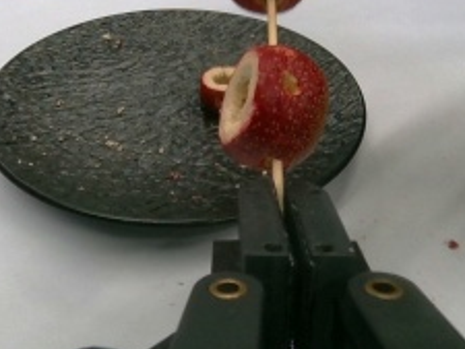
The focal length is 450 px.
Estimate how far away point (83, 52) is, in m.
0.288
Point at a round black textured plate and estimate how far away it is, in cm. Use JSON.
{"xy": [100, 135], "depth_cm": 23.7}
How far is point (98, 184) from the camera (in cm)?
20.4
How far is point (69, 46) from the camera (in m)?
0.288
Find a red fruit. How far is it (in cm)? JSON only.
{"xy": [273, 106], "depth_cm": 10.6}
